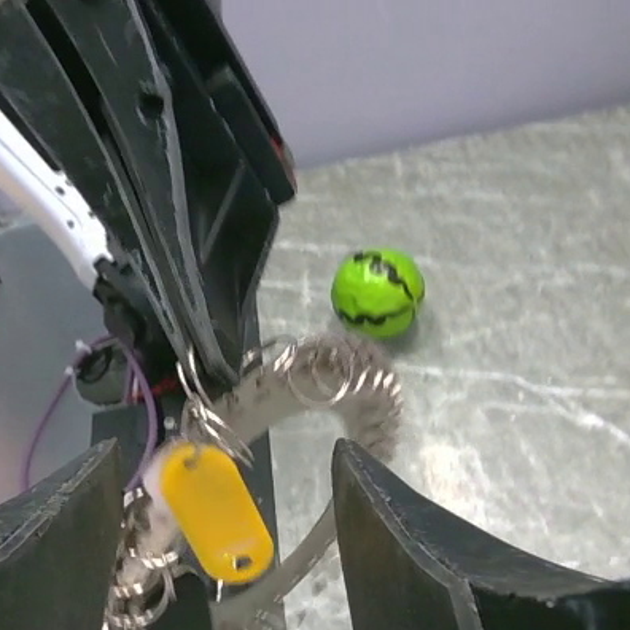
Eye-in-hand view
[request] After exchanging the positions of the green ball and the dangling yellow key at 191,478, would the camera see the dangling yellow key at 191,478 as the more distant of the two?
[A] no [B] yes
[reply] [B]
[request] If the two were slid sideways, each keeping its distance from the camera, until they overlapped in the picture, which of the dangling yellow key at 191,478 or the green ball would be partly hidden?
[A] the green ball [B] the dangling yellow key
[reply] [A]
[request] Seen from the camera, does reaching the green ball from its left put the hand between the dangling yellow key at 191,478 and the green ball?
[A] no [B] yes
[reply] [B]
[request] After a pan to centre the dangling yellow key at 191,478 that goes twice as far as needed, on which side of centre does the dangling yellow key at 191,478 end up, right or left?
[A] right [B] left
[reply] [A]
[request] After a quarter turn clockwise of the image, which of the dangling yellow key at 191,478 or the green ball lies closer to the left edge?
[A] the dangling yellow key [B] the green ball
[reply] [A]
[request] Suppose the image is rotated 180 degrees. Which of the green ball or the dangling yellow key at 191,478 would end up nearer the top edge?
[A] the dangling yellow key [B] the green ball
[reply] [A]
